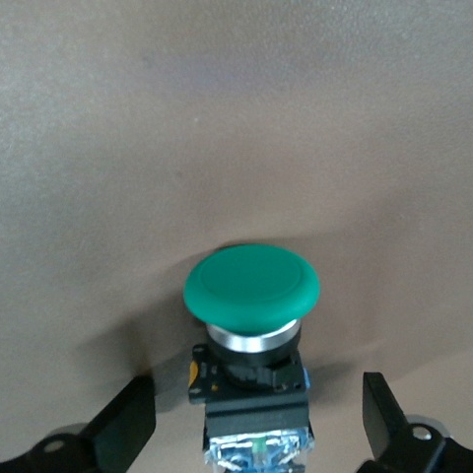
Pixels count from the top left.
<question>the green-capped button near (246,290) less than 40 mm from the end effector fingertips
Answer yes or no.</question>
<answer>No.</answer>
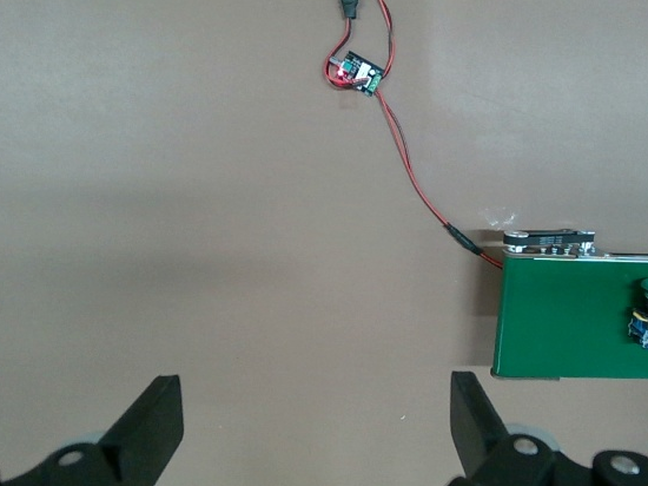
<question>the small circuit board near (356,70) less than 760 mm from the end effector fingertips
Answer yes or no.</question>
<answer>Yes.</answer>
